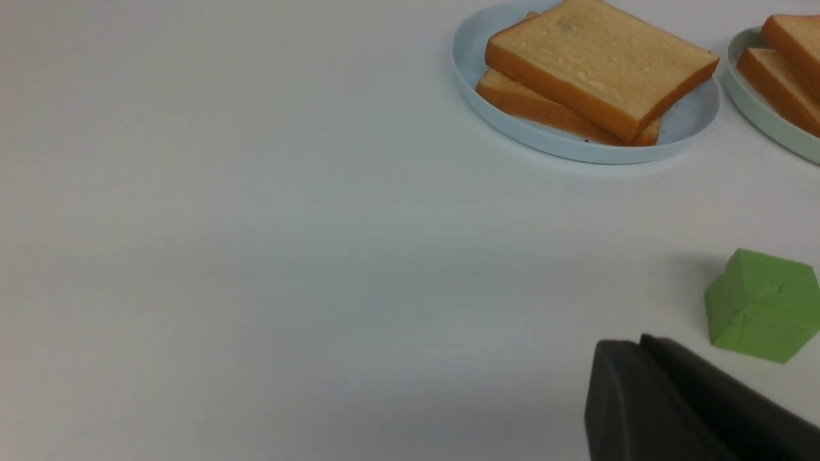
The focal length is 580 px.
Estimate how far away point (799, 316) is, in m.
0.243
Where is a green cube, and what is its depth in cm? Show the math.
Location: (762, 307)
Endpoints: (751, 356), (776, 257)
Size in pixels = √((776 − 751)² + (356 − 257)²) = 102 px
Real size ≈ 4.6 cm
Distance from the camera = focal length × real size / size in pixels = 580 × 4.6 / 102 = 26.2 cm
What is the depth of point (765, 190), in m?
0.357
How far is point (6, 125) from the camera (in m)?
0.330
